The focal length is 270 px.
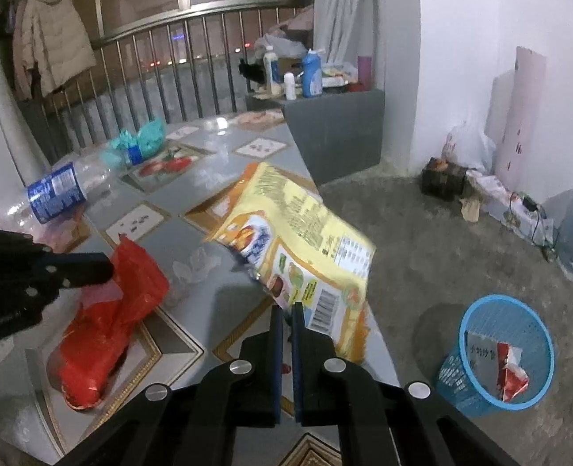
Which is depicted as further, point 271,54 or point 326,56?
point 326,56

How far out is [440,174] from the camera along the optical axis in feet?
3.365

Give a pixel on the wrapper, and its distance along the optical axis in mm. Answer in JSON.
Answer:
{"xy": [110, 322], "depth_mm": 140}

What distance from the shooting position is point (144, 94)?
1907mm

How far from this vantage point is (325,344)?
0.089 meters

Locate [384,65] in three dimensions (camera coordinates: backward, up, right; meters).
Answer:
(-1.124, 0.853, 0.495)

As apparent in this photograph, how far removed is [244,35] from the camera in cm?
181.7

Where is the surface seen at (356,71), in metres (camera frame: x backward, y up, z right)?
(-1.149, 0.803, 0.346)

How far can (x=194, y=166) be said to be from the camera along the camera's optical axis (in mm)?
347

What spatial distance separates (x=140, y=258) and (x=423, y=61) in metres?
1.280

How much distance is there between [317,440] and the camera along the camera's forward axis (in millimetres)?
103

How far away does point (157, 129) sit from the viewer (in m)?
0.388

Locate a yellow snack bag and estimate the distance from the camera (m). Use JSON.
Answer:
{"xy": [300, 238], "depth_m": 0.150}

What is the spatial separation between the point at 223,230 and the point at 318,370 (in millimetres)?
87

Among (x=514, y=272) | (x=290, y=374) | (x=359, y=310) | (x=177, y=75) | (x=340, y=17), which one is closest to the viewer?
(x=290, y=374)

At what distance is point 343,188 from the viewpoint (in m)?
1.183

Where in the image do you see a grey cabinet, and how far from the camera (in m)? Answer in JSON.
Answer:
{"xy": [336, 128], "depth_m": 1.071}

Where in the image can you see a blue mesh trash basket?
(504, 353)

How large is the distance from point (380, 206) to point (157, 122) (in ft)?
2.965

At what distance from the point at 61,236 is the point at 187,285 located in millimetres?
224

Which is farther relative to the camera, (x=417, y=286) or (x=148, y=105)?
(x=148, y=105)
